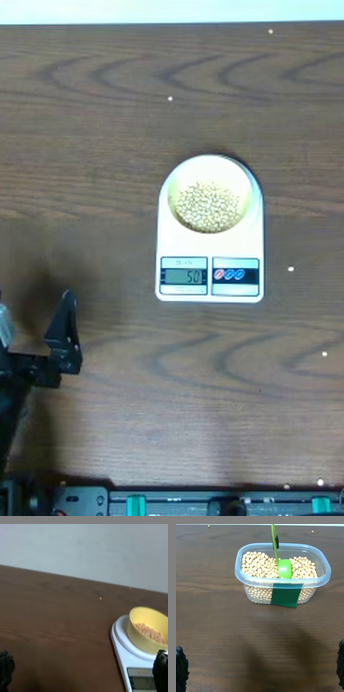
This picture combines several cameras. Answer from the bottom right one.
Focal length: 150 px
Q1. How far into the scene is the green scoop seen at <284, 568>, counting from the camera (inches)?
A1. Approximately 11.0in.

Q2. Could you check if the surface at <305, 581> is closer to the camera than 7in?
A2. No.

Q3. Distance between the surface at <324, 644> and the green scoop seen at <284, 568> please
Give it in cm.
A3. Approximately 14.8cm.

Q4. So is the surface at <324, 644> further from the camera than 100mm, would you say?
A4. Yes.

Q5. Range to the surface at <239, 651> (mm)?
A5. Approximately 229mm.

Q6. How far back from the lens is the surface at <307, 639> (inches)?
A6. Approximately 9.7in.

